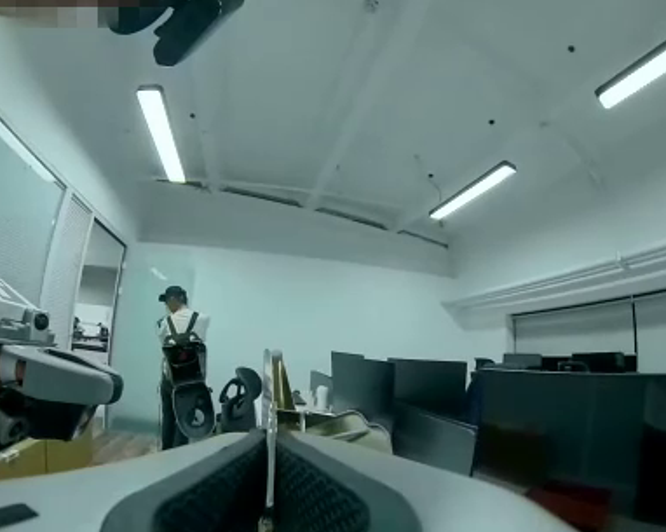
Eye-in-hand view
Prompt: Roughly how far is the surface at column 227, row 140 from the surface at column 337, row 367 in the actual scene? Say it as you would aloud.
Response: nine feet

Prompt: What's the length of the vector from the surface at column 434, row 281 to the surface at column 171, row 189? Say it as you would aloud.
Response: fifteen feet

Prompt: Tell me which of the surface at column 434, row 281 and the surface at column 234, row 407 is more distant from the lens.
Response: the surface at column 434, row 281

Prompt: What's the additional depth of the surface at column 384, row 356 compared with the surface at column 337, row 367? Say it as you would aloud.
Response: seven feet

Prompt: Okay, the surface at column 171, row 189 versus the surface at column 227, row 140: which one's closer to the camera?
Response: the surface at column 227, row 140

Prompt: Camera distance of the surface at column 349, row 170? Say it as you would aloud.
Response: twelve feet

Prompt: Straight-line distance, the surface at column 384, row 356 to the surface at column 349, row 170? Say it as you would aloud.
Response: nine feet

